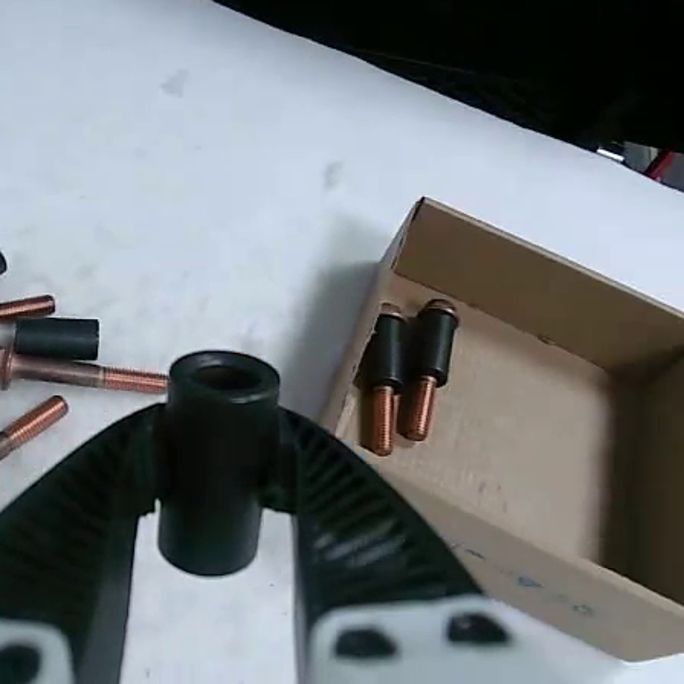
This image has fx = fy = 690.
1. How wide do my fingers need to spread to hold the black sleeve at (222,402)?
0.8 inches.
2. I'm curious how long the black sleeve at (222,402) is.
1.7 inches.
